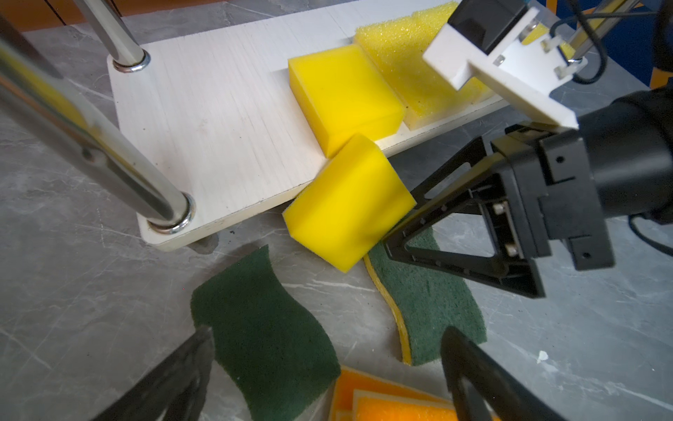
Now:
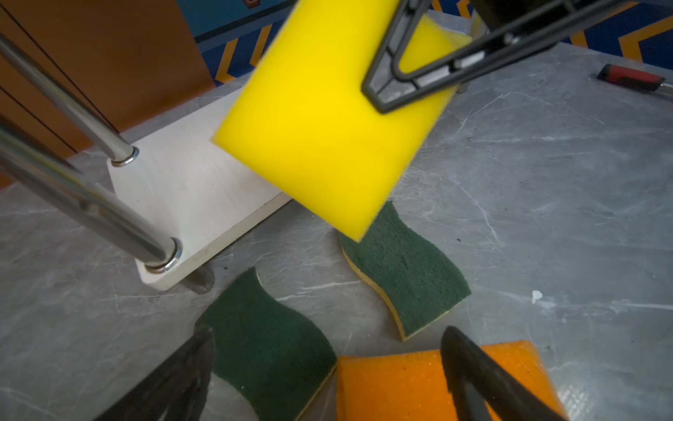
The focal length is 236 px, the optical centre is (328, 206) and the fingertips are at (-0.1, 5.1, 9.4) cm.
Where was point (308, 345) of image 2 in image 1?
[314, 352]
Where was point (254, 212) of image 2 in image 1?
[286, 190]
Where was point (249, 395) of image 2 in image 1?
[244, 388]
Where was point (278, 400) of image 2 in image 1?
[274, 402]
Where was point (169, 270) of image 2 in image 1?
[176, 234]
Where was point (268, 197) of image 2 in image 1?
[305, 177]
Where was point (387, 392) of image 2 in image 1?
out of view
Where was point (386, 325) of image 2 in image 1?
[391, 343]
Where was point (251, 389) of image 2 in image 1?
[247, 383]
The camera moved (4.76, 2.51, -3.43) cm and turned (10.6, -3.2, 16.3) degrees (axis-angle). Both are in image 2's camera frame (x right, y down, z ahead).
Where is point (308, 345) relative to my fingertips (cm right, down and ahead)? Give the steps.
Match in image 1: (314, 352)
Lens distortion: small
Without the rotation = (314, 352) rotated by (-10.6, 3.2, -16.3) degrees = (381, 417)
Shift in x = 381 − 308 = 73 px
Pixels from centre = 381 − 328 = 53 px
Depth = (focal length × move right − pixels from centre × move ahead) ÷ shift = (236 × 4.76 − 53 × (-3.43)) ÷ 73 = (1123.36 − (-181.79)) ÷ 73 = 1305.15 ÷ 73 = 17.9 cm
Right of the camera ≈ -1.5 cm
Down from the camera ≈ 9.9 cm
Offset = (right, down, depth) − fingertips = (-1.5, 9.9, 17.9) − (-0.1, 5.1, 9.4) = (-1.4, 4.8, 8.5) cm
Between the fingers? no
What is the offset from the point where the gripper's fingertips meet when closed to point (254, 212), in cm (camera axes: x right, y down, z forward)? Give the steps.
Match in image 1: (286, 190)
Lens distortion: small
Without the rotation = (286, 190) rotated by (-10.6, 3.2, -16.3) degrees = (302, 244)
Shift in x = 302 − 254 = 48 px
Pixels from centre = 302 − 328 = -26 px
Depth = (focal length × move right − pixels from centre × move ahead) ÷ shift = (236 × 4.76 − (-26) × (-3.43)) ÷ 48 = (1123.36 − 89.18) ÷ 48 = 1034.18 ÷ 48 = 21.5 cm
Right of the camera = (x − centre x) × depth ÷ focal length = (254 − 328) × 21.5 ÷ 236 = -6.7 cm
Down from the camera = (y − centre y) × depth ÷ focal length = (212 − 206) × 21.5 ÷ 236 = 0.5 cm
Offset = (right, down, depth) − fingertips = (-6.7, 0.5, 21.5) − (-0.1, 5.1, 9.4) = (-6.6, -4.6, 12.1) cm
Between the fingers? no
